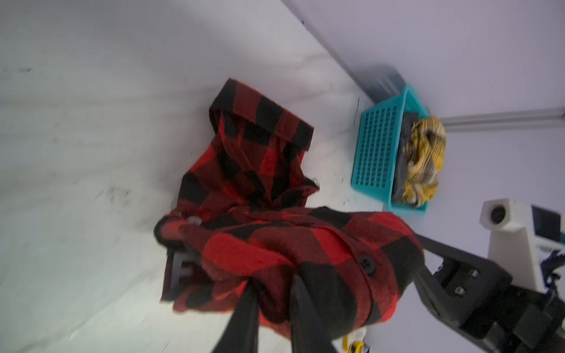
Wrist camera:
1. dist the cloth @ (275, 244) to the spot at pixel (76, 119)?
Roughly 205mm in a straight line.
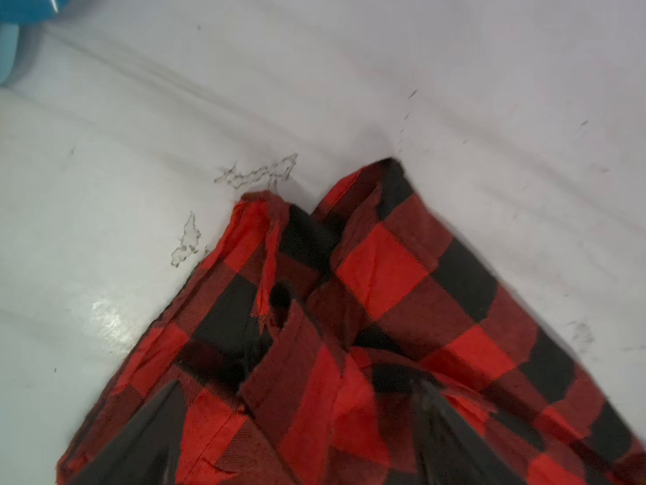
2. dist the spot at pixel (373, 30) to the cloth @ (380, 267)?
Roughly 128mm in a straight line.
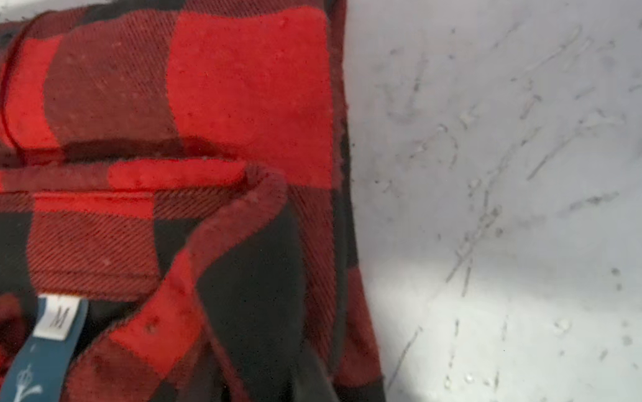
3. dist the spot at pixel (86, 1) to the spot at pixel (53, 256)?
Roughly 89mm in a straight line.
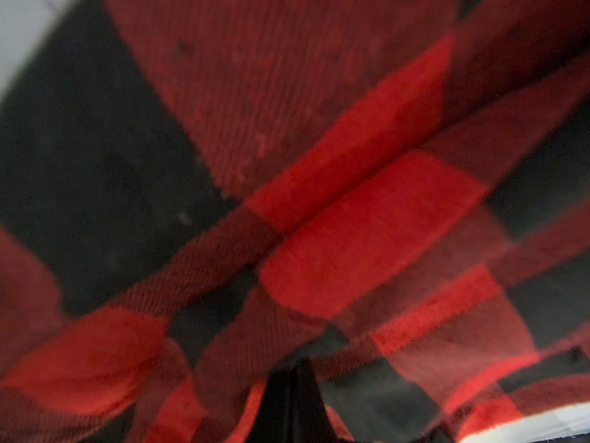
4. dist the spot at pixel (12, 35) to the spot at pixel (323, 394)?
Roughly 121mm in a straight line.
